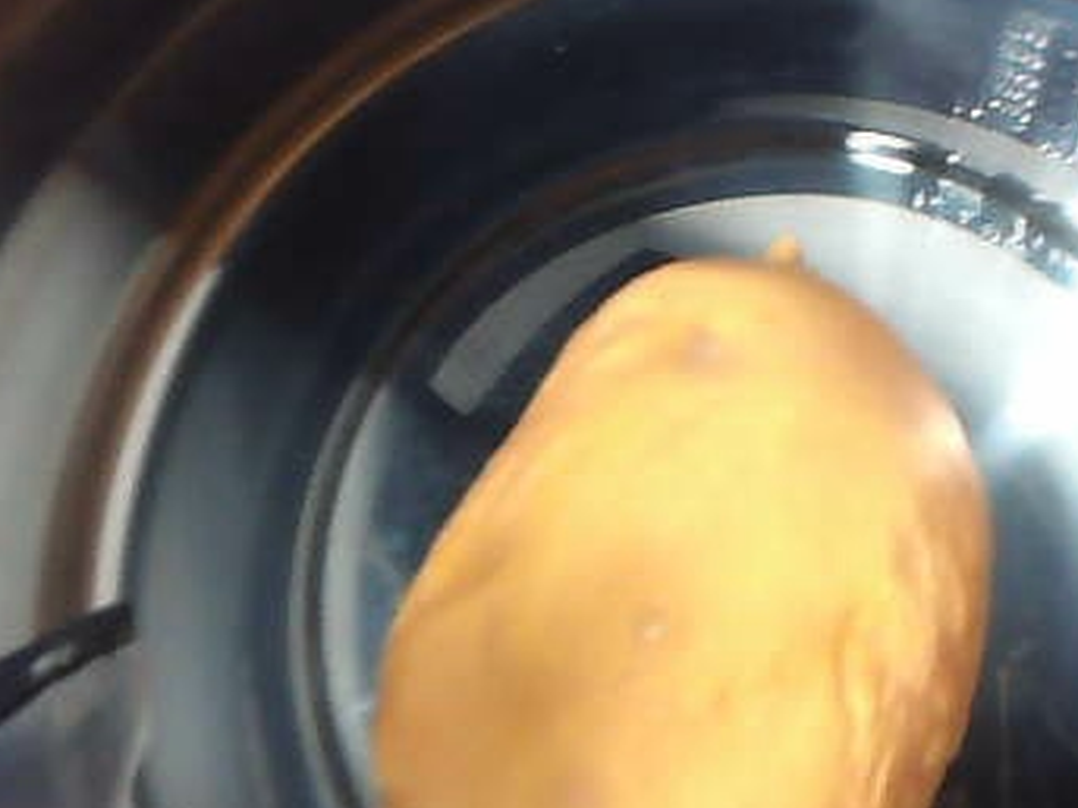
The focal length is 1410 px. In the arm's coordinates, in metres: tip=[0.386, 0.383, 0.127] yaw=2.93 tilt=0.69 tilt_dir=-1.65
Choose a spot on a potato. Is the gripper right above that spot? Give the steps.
Potato: pixel (683, 658)
Spot straight below the gripper: (643, 644)
Offset right in the picture ≈ 0.003 m
Offset up in the picture ≈ -0.001 m
Picture right, in the arm's axes = (cos(yaw), sin(yaw)) = (cos(2.93), sin(2.93)) = (-0.978, 0.210)
Picture up, in the arm's axes = (-sin(yaw), cos(yaw)) = (-0.210, -0.978)
Move = offset right * picture right + offset up * picture up = 0.003 * (-0.978, 0.210) + (-0.001) * (-0.210, -0.978) = (-0.003, 0.002) m
New position = tip + move = (0.386, 0.383) + (-0.003, 0.002) = (0.383, 0.385) m
Distance to move = sqrt((-0.003)^2 + 0.002^2) = 0.004 m
Lined up (within 0.02 m)? 0.004 < 0.02, so yes
